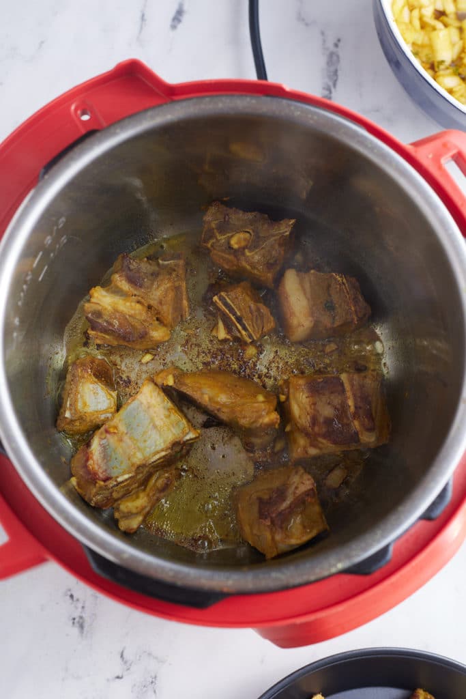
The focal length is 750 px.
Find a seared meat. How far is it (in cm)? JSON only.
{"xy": [129, 447], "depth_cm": 45.3}
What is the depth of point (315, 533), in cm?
44.1
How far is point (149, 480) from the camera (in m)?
0.47
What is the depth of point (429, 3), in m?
0.48
